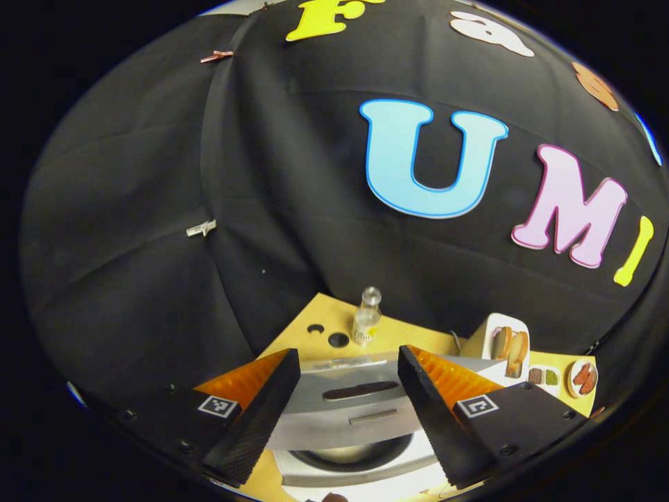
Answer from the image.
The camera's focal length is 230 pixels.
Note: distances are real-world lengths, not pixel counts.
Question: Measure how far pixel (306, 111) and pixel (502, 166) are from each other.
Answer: 19.9 inches

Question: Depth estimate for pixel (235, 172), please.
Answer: 23.6 inches

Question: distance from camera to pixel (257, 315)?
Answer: 33.0 inches

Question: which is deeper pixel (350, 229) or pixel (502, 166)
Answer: Pixel (350, 229)

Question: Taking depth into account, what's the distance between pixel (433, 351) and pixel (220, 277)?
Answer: 29.9 inches

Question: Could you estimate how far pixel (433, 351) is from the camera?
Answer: 19.9 inches

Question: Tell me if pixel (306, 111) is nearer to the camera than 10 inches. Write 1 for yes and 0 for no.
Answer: 0

